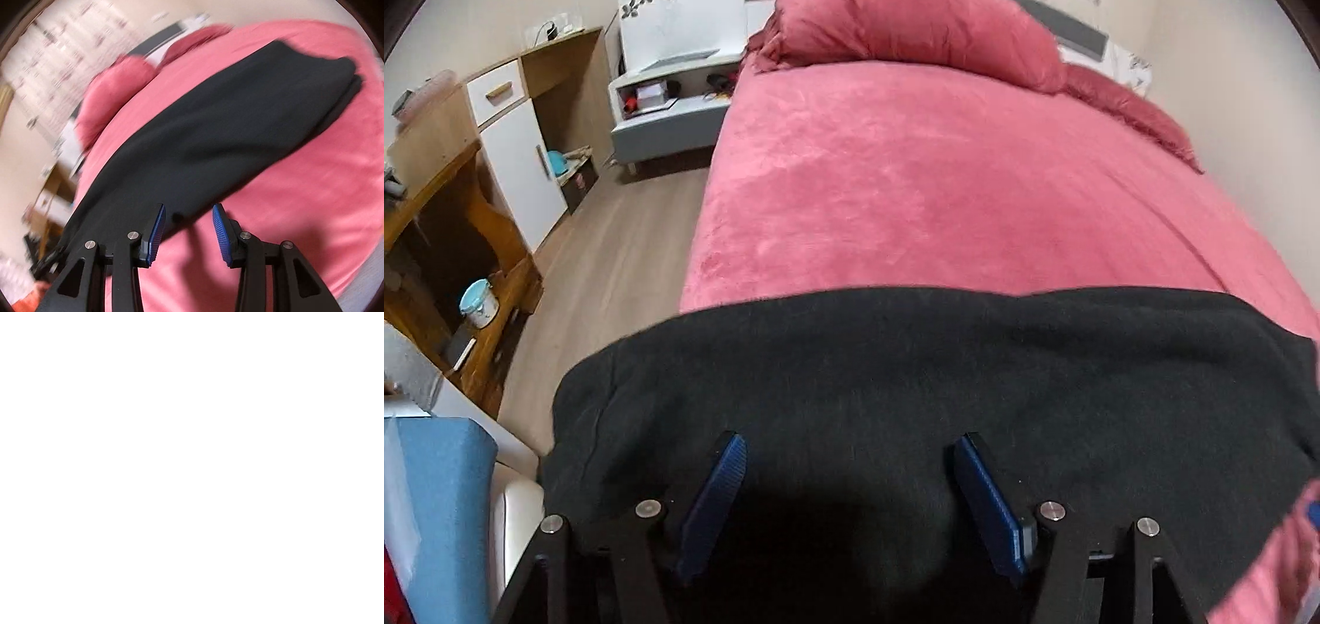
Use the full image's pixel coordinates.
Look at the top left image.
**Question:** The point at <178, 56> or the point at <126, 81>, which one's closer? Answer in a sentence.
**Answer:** Weighing the point at <126, 81> against the point at <178, 56> for camera distance, the nearer is the point at <126, 81>.

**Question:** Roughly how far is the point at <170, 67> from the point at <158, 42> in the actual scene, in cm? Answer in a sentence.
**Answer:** The segment joining the point at <170, 67> and the point at <158, 42> has a length of 101.2 cm.

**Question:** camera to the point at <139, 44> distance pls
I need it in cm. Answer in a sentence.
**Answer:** Seen from the camera, the point at <139, 44> lies at a depth of 136.8 cm.

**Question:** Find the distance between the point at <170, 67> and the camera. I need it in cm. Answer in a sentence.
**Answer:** Seen from the camera, the point at <170, 67> lies at a depth of 98.5 cm.

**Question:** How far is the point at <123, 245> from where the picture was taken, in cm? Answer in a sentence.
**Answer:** Looking through the camera, the point at <123, 245> is about 6.6 cm away.

